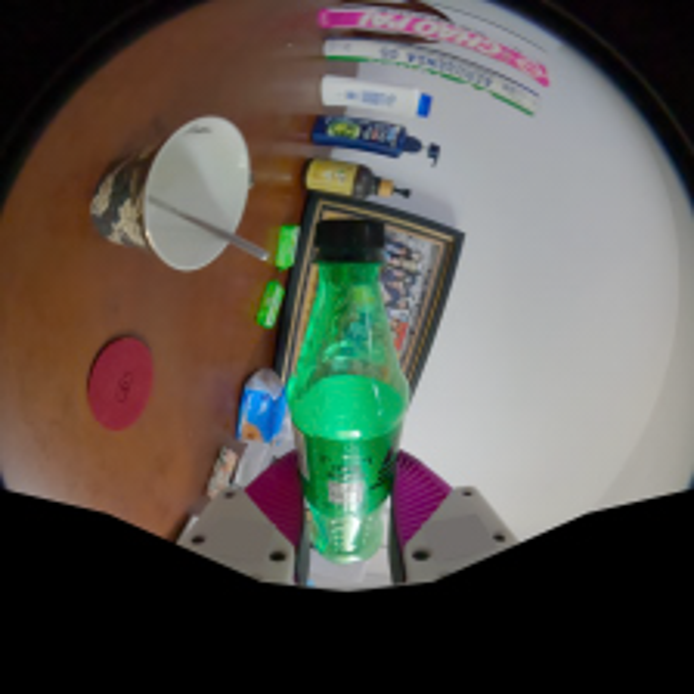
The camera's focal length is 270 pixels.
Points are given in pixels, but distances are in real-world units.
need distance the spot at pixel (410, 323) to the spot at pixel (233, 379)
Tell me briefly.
Somewhere around 40.8 cm.

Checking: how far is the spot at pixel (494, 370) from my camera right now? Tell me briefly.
Roughly 67.6 cm.

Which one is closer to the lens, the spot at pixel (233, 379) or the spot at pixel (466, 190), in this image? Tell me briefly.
The spot at pixel (233, 379).

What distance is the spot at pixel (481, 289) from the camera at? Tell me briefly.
Its depth is about 61.6 cm.

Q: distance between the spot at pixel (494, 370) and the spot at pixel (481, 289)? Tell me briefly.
That's roughly 22.9 cm.

